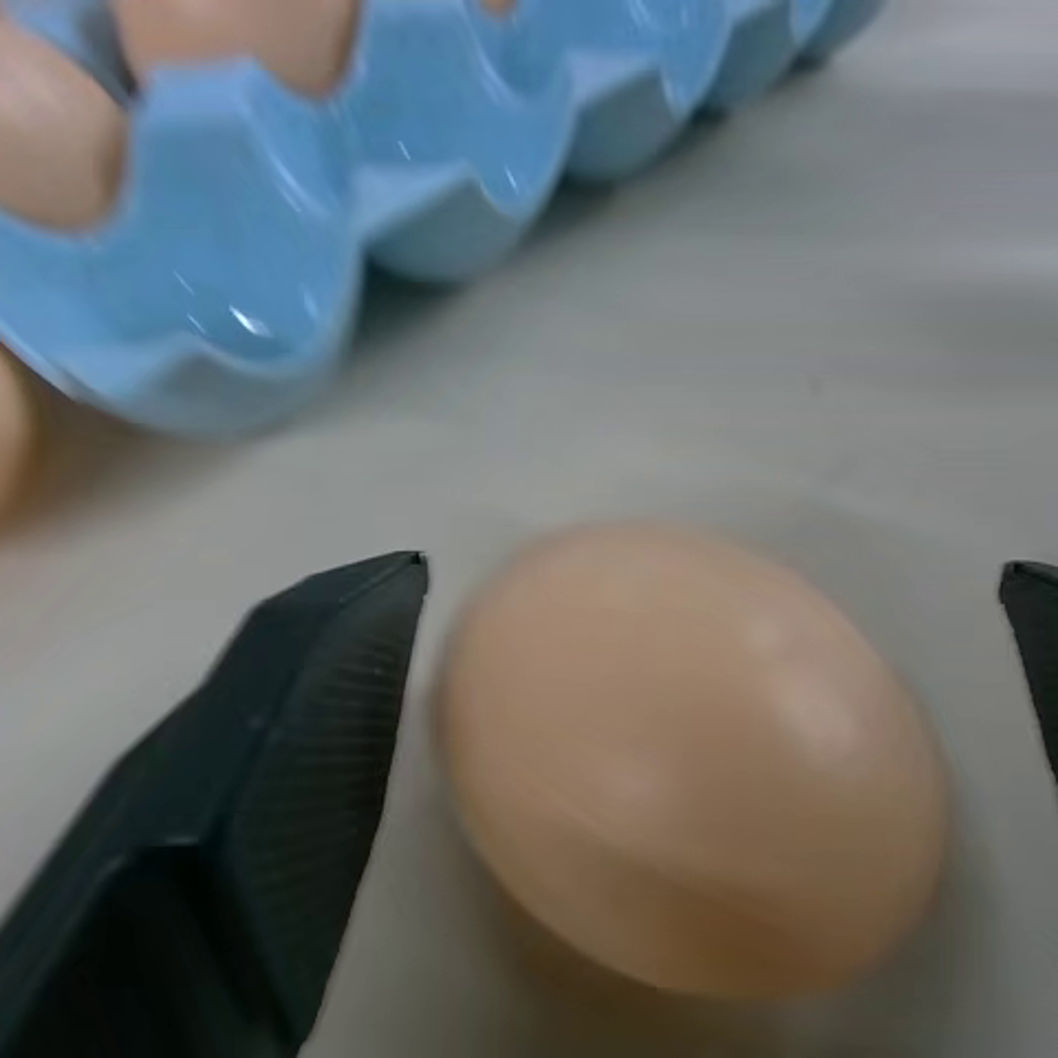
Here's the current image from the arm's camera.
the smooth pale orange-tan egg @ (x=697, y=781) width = 55 mm.
